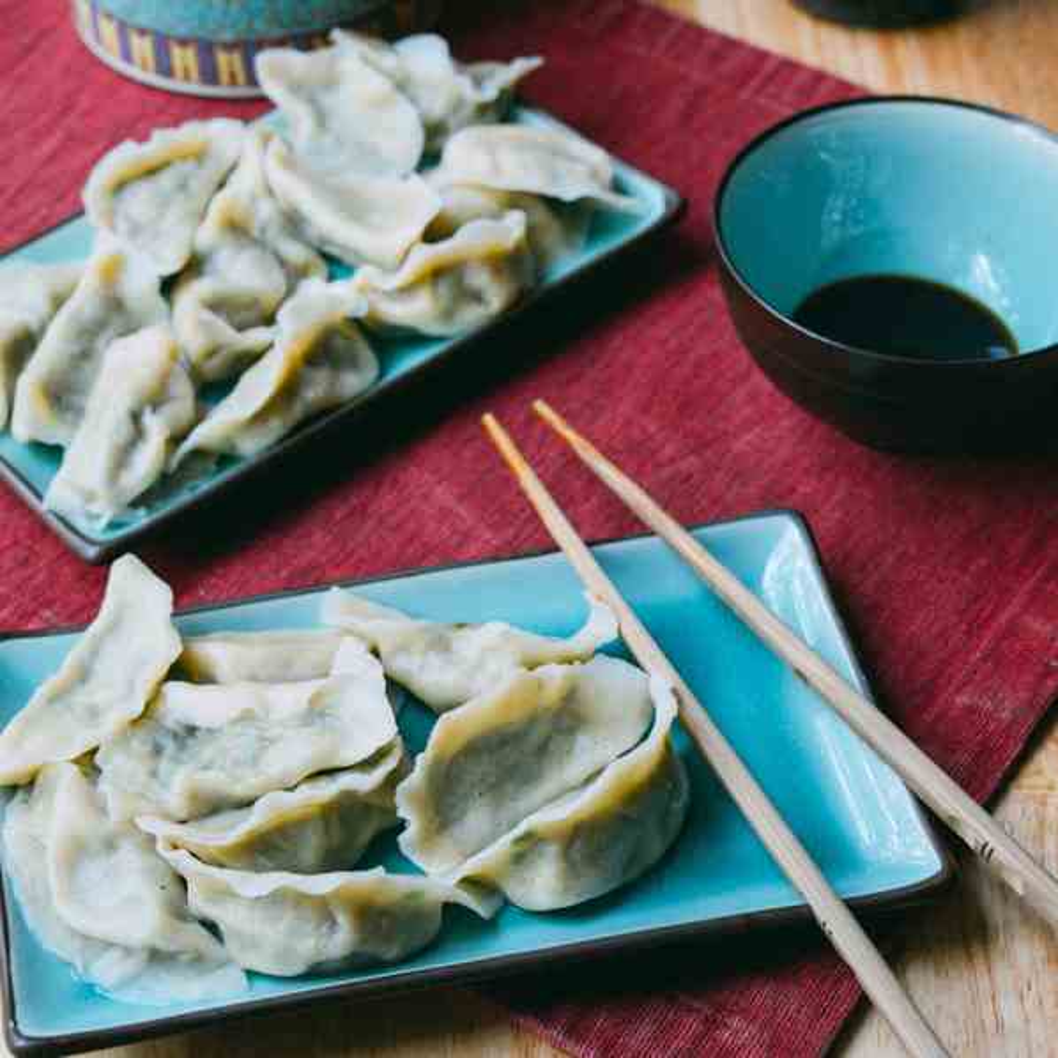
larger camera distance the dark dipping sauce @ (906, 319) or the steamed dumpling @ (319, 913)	dark dipping sauce
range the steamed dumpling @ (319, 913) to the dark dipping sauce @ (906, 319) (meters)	0.277
